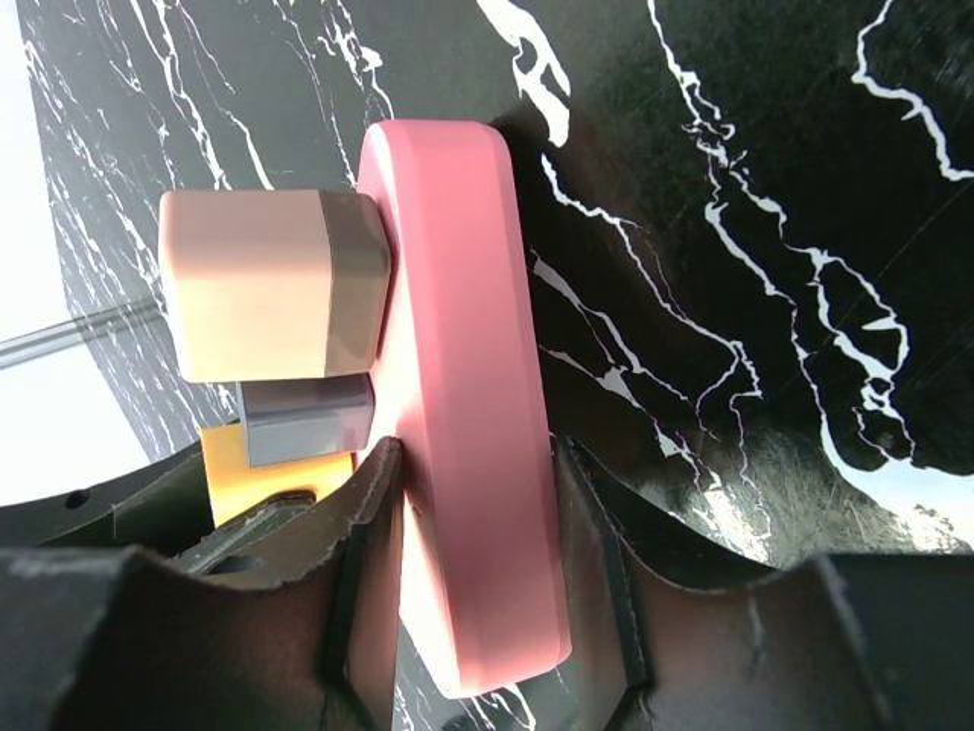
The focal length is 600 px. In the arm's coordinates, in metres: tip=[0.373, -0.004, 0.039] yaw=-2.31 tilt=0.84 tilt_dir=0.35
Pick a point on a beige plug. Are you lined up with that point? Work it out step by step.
Beige plug: at (257, 282)
Where the gripper would land if lowered straight down: (569, 398)
Error right in the image ~ -0.026 m
Error up in the image ~ 0.048 m
Image right, in the arm's axes = (cos(yaw), sin(yaw)) = (cos(-2.31), sin(-2.31)) = (-0.674, -0.739)
Image up, in the arm's axes = (-sin(yaw), cos(yaw)) = (0.739, -0.674)
Move = error right * image right + error up * image up = -0.026 * (-0.674, -0.739) + 0.048 * (0.739, -0.674) = (0.053, -0.013) m
Target = tip + move = (0.373, -0.004) + (0.053, -0.013) = (0.426, -0.017) m
Length of the move = sqrt(0.053**2 + (-0.013)**2) = 0.055 m
Lined up (within 0.02 m)? 0.055 >= 0.02, so no
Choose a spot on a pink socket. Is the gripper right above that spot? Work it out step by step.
Pink socket: at (466, 381)
Where the gripper would land if lowered straight down: (569, 398)
Error right in the image ~ 0.005 m, after correcting for the viewing angle (in raw pixels, the point is left of the landing spot)
Error up in the image ~ 0.027 m
Image right, in the arm's axes = (cos(yaw), sin(yaw)) = (cos(-2.31), sin(-2.31)) = (-0.674, -0.739)
Image up, in the arm's axes = (-sin(yaw), cos(yaw)) = (0.739, -0.674)
Move = error right * image right + error up * image up = 0.005 * (-0.674, -0.739) + 0.027 * (0.739, -0.674) = (0.017, -0.022) m
Target = tip + move = (0.373, -0.004) + (0.017, -0.022) = (0.390, -0.026) m
Length of the move = sqrt(0.017**2 + (-0.022)**2) = 0.028 m
Lined up (within 0.02 m)? 0.028 >= 0.02, so no
